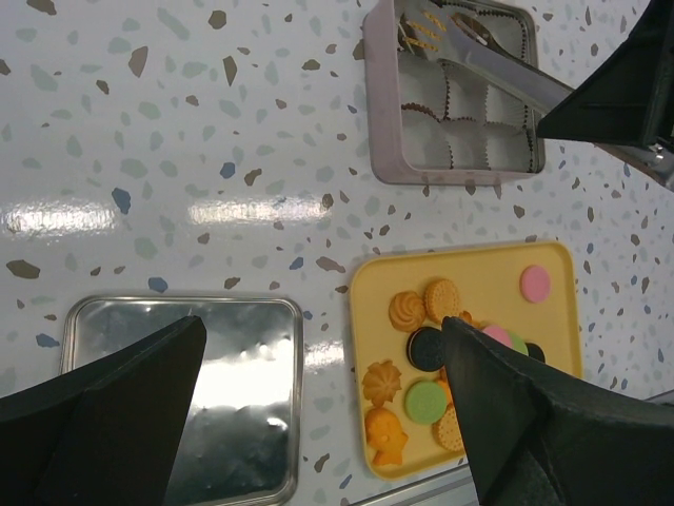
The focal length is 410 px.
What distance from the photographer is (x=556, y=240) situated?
501 mm

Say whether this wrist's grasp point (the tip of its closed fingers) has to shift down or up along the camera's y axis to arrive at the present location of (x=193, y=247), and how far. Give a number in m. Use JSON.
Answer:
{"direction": "up", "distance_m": 0.032}

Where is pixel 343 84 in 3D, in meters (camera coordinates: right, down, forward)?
(0.000, -0.171, 0.408)

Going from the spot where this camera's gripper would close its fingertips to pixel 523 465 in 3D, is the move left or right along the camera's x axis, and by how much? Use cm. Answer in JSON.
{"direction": "right", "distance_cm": 4.5}

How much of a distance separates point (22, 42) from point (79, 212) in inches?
5.17

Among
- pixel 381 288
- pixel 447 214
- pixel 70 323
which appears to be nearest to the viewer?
pixel 70 323

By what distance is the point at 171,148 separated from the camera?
34.3 centimetres

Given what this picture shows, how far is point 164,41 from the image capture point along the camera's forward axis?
344 millimetres

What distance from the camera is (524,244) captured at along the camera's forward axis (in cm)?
47.9

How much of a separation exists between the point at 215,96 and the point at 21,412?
0.341m

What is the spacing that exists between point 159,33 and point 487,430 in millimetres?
384

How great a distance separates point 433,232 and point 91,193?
0.321m

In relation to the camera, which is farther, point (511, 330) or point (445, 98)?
point (511, 330)

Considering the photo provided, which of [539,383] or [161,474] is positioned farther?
[161,474]

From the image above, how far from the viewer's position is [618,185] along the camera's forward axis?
1.866ft

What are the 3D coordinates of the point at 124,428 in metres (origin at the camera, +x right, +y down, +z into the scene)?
(-0.050, 0.039, 0.092)

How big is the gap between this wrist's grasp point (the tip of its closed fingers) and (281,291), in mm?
233

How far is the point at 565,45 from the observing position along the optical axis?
21.11 inches

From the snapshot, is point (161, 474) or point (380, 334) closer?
point (161, 474)

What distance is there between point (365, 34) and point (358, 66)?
32 millimetres

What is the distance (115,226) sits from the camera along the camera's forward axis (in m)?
0.325

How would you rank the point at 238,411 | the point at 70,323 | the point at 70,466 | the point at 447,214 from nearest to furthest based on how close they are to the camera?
the point at 70,466 → the point at 70,323 → the point at 238,411 → the point at 447,214

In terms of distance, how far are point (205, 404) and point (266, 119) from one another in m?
0.257

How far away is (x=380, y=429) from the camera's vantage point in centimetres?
39.0

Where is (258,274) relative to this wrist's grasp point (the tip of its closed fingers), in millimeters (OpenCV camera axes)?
(-68, -8, 220)

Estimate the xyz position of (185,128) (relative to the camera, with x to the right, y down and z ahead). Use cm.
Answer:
(-13.5, -10.9, 34.8)

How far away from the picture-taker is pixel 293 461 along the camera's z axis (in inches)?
14.63
